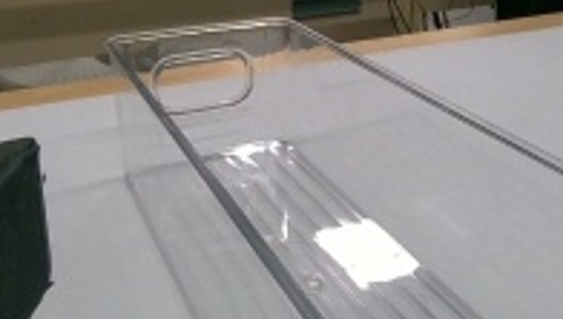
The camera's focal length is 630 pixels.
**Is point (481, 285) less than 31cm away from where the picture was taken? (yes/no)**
yes

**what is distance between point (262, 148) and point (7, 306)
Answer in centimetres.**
27.2cm

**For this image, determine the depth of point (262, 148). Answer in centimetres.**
35.1cm

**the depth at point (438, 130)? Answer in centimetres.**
23.0cm

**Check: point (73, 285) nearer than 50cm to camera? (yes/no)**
yes

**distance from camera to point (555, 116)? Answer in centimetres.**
40.7cm

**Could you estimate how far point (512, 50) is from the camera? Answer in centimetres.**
52.5cm

